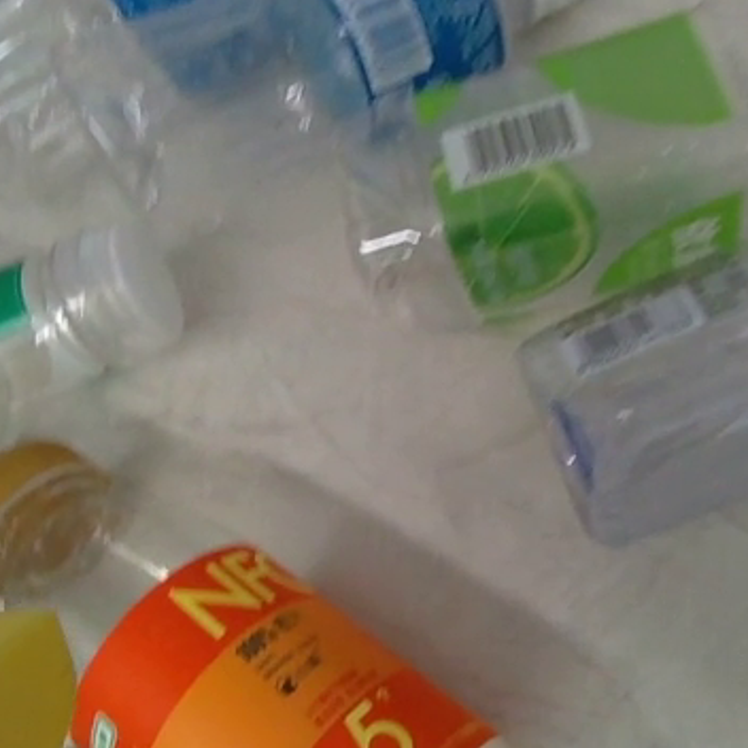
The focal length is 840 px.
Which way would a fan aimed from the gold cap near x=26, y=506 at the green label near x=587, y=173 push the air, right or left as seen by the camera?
right

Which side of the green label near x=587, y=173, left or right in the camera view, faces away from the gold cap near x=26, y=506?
right

